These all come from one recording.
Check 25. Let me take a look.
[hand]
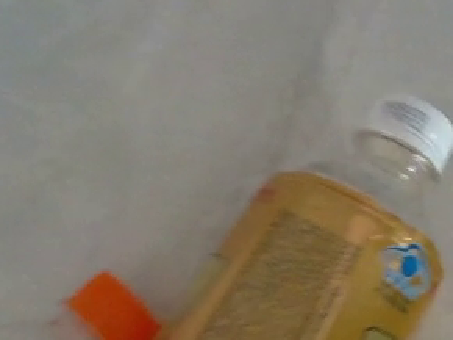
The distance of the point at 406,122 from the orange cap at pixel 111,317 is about 11.1 cm.
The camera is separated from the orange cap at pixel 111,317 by 19.7 cm.
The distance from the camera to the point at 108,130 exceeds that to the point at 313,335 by 10.5 cm.
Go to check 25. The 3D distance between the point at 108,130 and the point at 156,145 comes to 2.1 cm.
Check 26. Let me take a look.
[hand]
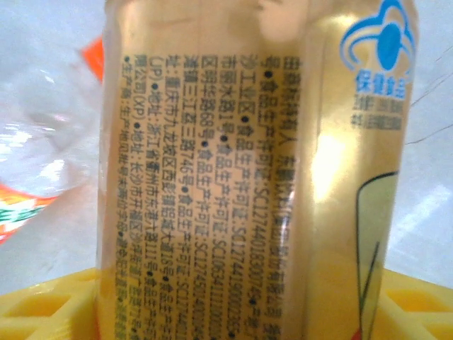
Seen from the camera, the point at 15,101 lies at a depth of 16.0 cm.
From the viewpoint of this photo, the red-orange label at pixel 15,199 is 11.7 cm away.
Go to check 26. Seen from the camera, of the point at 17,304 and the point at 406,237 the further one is the point at 406,237.
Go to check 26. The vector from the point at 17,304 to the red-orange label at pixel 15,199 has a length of 6.9 cm.
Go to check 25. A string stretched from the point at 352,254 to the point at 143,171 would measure 11.3 cm.
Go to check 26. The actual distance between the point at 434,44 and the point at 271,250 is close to 14.4 cm.
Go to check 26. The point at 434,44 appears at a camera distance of 13.2 cm.
